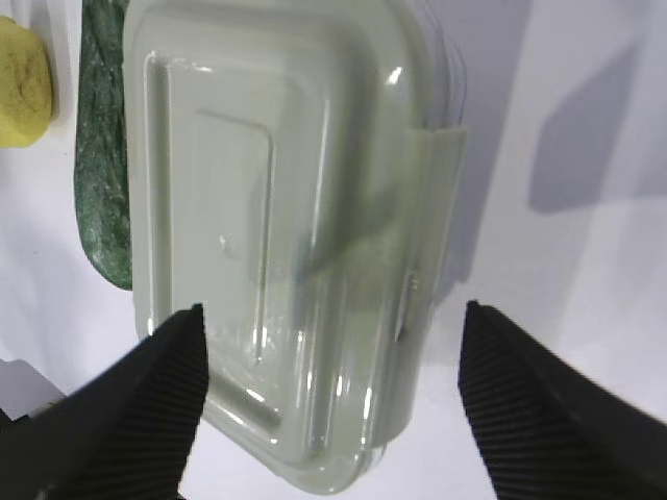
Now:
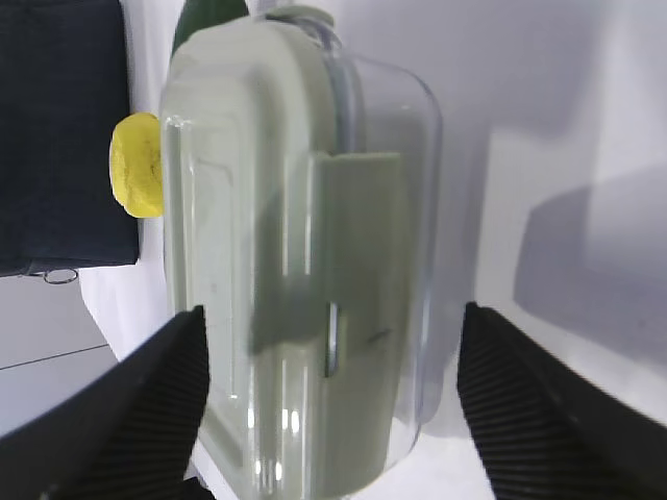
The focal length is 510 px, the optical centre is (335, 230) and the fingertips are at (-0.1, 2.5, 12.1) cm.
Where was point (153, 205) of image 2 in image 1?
[25, 135]
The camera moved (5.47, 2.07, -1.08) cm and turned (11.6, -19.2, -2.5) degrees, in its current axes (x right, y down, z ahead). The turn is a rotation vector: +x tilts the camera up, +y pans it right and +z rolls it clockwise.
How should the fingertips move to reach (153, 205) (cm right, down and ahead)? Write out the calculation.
Same point in image 1: (25, 135)
Lens distortion: small
Without the rotation = (25, 135) rotated by (-11.6, 19.2, 2.5) degrees = (231, 237)
Shift in x = 231 − 153 = 78 px
Pixels from centre = 231 − 335 = -104 px
Depth = (focal length × move right − pixels from centre × move ahead) ÷ shift = (510 × 5.47 − (-104) × (-1.08)) ÷ 78 = (2789.7 − 112.32) ÷ 78 = 2677.38 ÷ 78 = 34.3 cm
Right of the camera = (x − centre x) × depth ÷ focal length = (153 − 335) × 34.3 ÷ 510 = -12.2 cm
Down from the camera = (y − centre y) × depth ÷ focal length = (205 − 230) × 34.3 ÷ 510 = -1.7 cm
From the fingertips = (right, down, depth) − fingertips = (-12.2, -1.7, 34.3) − (-0.1, 2.5, 12.1) = (-12.1, -4.2, 22.2) cm
Between the fingers? no
